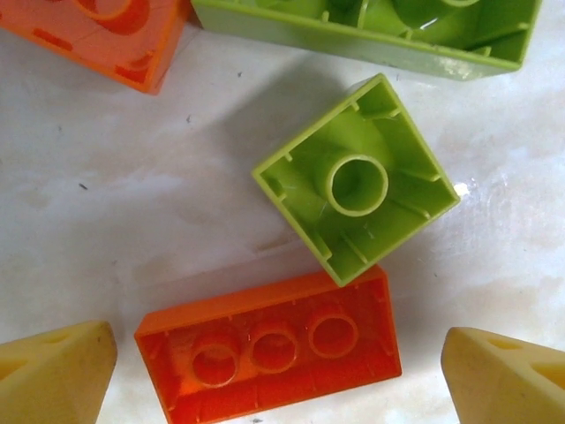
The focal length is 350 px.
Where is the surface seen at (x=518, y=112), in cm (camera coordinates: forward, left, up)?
(9.2, -6.5, 2.7)

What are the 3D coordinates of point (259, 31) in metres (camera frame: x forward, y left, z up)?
(0.073, 0.004, 0.039)

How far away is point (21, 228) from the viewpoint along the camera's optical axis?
0.09m

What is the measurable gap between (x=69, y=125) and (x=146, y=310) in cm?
5.2

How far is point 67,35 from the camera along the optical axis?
0.08 meters

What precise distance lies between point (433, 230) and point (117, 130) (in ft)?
0.29

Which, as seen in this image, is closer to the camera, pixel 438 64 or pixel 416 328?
pixel 438 64

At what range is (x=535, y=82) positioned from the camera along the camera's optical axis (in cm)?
9.1

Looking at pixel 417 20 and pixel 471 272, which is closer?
pixel 417 20

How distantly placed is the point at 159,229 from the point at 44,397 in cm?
4.3

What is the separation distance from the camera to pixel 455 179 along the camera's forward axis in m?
0.10

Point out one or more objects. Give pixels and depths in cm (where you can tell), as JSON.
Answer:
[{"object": "long orange brick", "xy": [269, 349], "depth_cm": 9.3}, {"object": "longer lime brick", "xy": [371, 31]}, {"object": "square lime brick", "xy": [357, 190], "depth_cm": 8.2}]

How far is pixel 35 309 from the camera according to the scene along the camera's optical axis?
0.311ft

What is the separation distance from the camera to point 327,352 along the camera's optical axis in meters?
0.09

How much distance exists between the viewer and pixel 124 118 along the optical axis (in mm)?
85

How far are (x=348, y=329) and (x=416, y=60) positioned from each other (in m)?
0.07

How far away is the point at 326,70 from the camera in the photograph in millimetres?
86

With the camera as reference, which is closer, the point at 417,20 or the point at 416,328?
the point at 417,20
